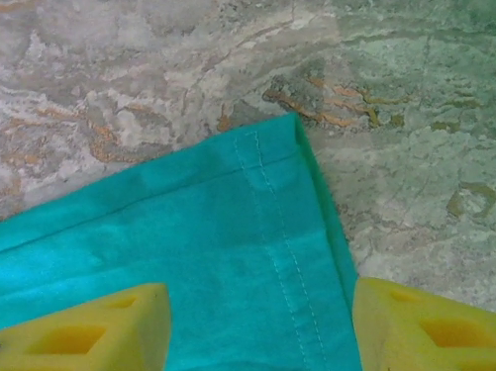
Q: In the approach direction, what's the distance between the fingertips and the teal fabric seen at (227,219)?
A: 28mm more.
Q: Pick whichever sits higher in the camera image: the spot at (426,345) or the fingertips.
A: In the camera image, the fingertips appear higher than the spot at (426,345).
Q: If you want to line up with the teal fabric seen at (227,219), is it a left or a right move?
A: Looks like left.
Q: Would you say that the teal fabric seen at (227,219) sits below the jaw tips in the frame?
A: No.
